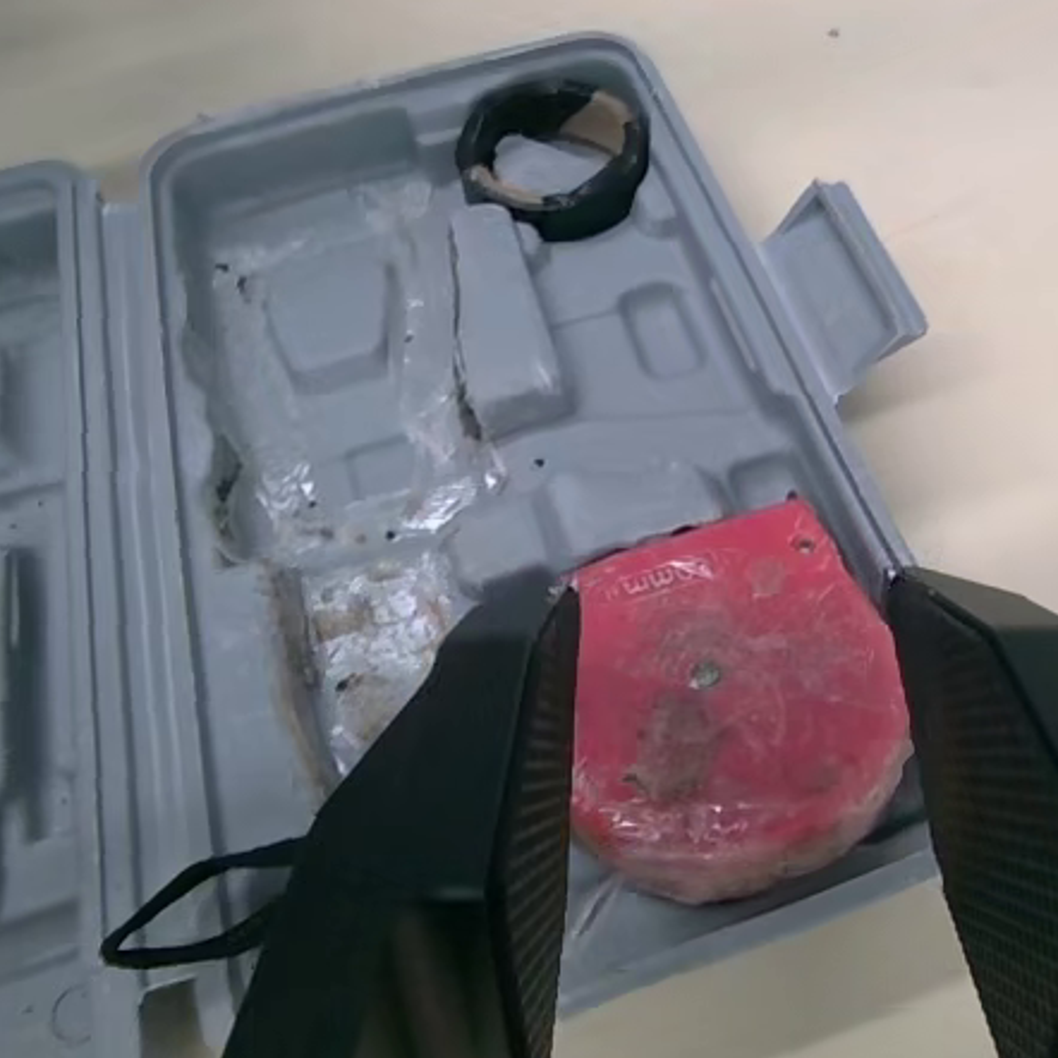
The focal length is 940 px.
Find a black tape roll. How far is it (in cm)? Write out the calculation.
Pixel: (554, 108)
Edge pixels: (472, 113), (633, 194)
Span in the image = √((633 - 472)² + (194 - 113)²) = 180 px
Physical span ≈ 4.4 cm
Depth = focal length · physical span / span in the image = 940 · 4.4 / 180 = 23.0 cm
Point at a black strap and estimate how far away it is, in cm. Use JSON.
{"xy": [235, 934], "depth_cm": 13.6}
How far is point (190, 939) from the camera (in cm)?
13.9
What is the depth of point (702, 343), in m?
0.211
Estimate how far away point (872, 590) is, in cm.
17.0
